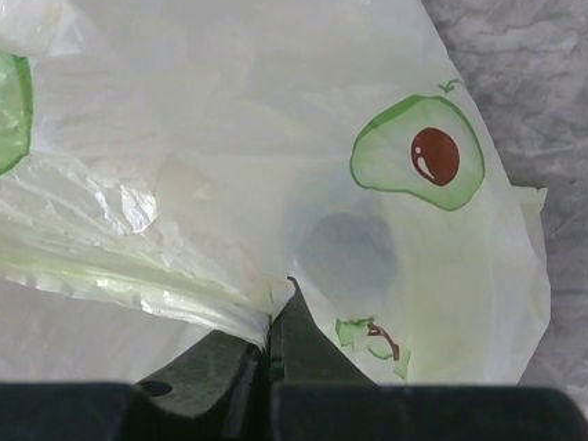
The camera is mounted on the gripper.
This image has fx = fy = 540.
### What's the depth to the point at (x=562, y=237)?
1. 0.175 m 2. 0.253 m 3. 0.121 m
2.

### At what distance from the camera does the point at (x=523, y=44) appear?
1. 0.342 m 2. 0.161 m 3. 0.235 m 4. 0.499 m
3.

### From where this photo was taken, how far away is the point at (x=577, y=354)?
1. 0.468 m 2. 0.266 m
2.

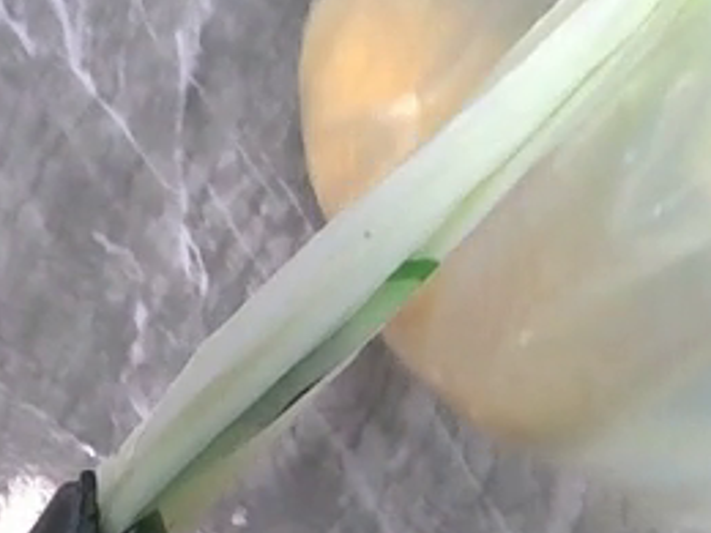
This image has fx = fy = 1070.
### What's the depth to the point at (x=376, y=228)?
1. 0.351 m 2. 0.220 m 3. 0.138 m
3.

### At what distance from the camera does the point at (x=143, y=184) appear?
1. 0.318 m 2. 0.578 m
1.

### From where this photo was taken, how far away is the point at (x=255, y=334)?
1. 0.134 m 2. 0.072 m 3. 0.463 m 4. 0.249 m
1.

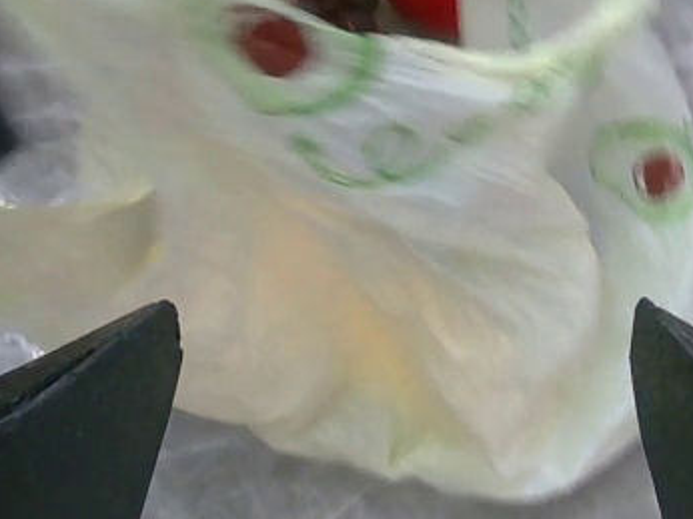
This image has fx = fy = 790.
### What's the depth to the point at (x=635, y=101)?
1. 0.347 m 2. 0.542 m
1.

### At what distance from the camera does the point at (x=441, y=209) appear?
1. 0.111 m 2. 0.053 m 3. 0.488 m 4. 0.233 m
4.

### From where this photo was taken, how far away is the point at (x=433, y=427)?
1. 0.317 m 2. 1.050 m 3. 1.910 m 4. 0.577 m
1.

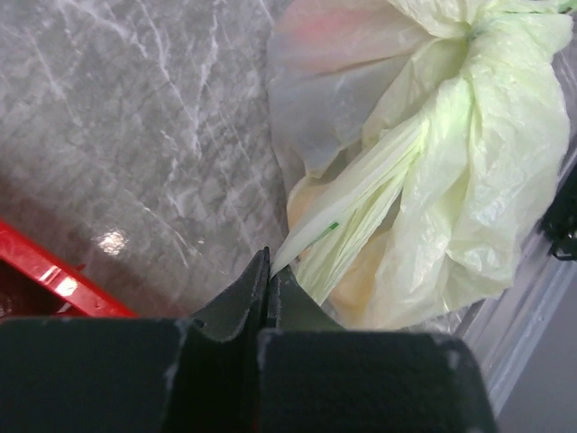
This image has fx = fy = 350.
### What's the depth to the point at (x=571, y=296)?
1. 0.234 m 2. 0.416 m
2.

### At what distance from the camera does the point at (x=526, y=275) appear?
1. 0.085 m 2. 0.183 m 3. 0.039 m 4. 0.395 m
4.

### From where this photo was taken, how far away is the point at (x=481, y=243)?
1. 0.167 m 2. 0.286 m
1.

